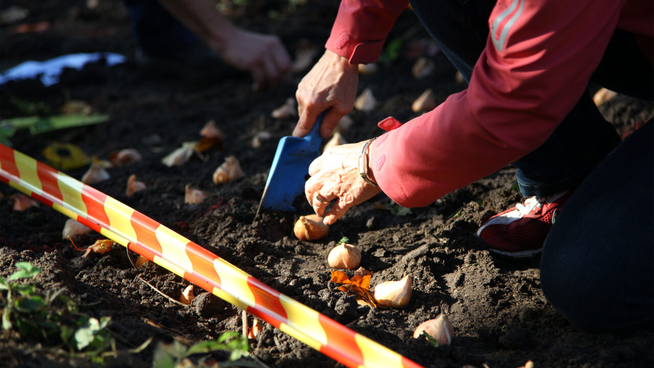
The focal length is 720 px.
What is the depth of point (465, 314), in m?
0.903
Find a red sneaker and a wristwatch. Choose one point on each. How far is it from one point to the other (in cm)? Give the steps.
Red sneaker: pixel (522, 226), depth ≈ 100.4 cm
Wristwatch: pixel (365, 163), depth ≈ 87.6 cm
Offset across the image ≈ 24.0 cm
Depth offset = 100.4 - 87.6 = 12.8 cm
Distance = sqrt(offset across the image^2 + depth offset^2) = sqrt(24.0^2 + 12.8^2) = 27.2 cm
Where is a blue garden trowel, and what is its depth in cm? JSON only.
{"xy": [290, 169], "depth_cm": 106.4}
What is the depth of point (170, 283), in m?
0.971
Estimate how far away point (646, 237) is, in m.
0.833
